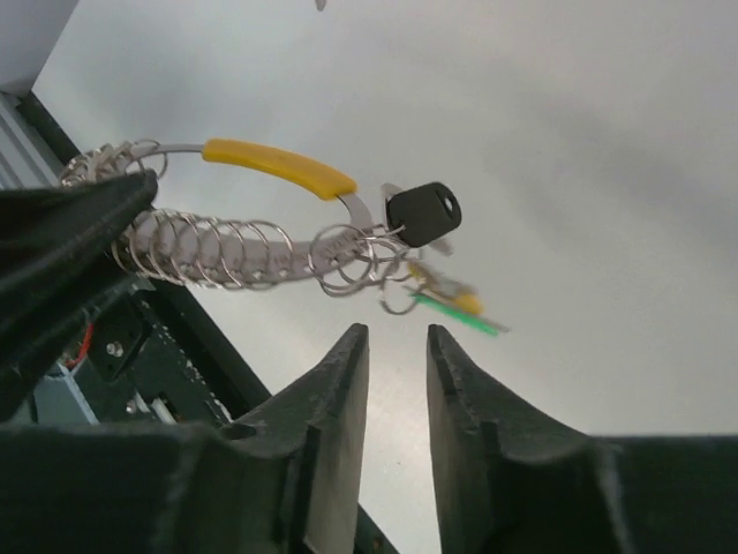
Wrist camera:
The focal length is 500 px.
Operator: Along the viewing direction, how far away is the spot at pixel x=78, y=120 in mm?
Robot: ~528 mm
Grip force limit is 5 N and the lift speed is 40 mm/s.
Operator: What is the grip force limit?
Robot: 5 N
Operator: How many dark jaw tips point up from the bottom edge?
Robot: There are two dark jaw tips pointing up.
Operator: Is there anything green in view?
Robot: Yes, there is a thin green piece near the rings.
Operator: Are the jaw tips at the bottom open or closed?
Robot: Open, with a gap between
